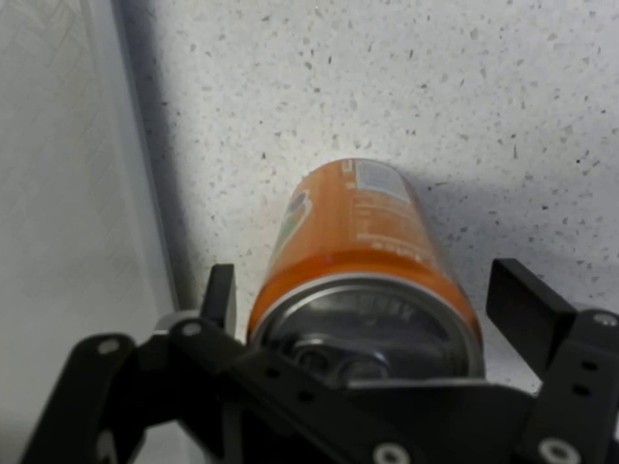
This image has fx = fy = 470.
The surface at <581, 441> is at a depth of 7 cm.
Judging by eye, the surface at <238, 288> is 22 cm from the camera.
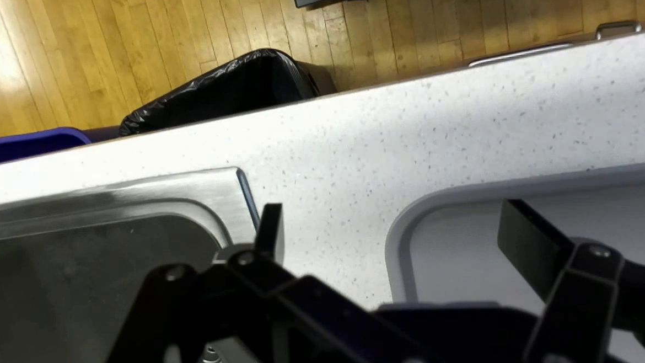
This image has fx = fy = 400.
The surface at <563, 2> is at a depth of 103 cm.
Judging by eye, the surface at <533, 17> is 105 cm from the camera.
